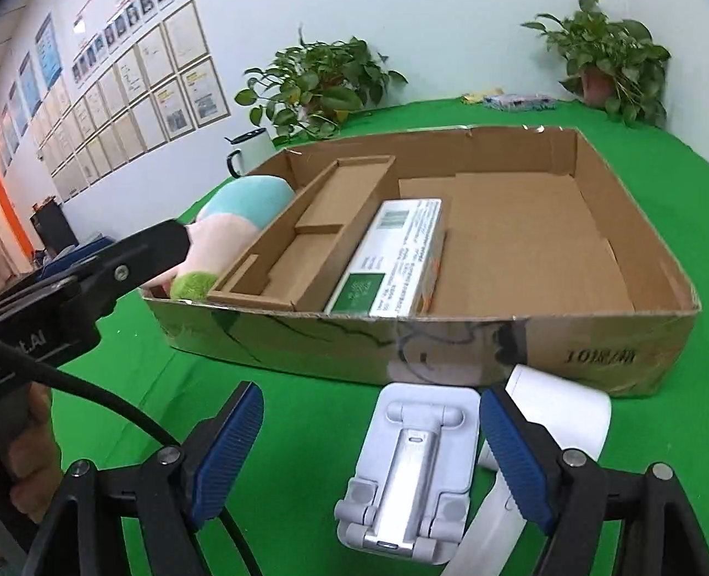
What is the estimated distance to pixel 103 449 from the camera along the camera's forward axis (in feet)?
0.729

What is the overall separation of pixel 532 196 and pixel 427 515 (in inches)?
14.14

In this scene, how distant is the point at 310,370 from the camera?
234 millimetres

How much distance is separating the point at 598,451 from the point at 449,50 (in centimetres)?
122.8

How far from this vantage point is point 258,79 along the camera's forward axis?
3.475 feet

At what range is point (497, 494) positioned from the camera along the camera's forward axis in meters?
0.121

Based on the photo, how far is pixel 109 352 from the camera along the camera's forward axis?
0.337m

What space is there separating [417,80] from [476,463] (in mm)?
1221

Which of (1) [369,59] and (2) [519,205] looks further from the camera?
(1) [369,59]

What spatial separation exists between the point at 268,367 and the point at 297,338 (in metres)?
0.062

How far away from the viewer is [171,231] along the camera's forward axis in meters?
0.122

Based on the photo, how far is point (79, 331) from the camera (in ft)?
0.246

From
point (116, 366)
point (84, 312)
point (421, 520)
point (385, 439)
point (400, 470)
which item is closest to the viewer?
point (84, 312)

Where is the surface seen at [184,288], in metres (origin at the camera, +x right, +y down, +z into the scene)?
(-0.133, 0.000, 0.242)

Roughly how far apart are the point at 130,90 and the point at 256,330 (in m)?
2.045

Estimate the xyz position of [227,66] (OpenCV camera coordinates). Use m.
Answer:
(-0.567, -0.974, 1.179)

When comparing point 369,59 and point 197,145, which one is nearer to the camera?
point 369,59

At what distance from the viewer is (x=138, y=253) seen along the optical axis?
106mm

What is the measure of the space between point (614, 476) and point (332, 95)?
1.033m

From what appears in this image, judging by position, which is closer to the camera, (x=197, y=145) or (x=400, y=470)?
(x=400, y=470)

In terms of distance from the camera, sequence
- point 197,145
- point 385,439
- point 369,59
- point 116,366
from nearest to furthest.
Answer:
point 385,439 → point 116,366 → point 369,59 → point 197,145

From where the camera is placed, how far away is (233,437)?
3.44 inches

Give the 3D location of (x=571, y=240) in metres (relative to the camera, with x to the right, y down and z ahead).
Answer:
(0.211, -0.048, 0.280)
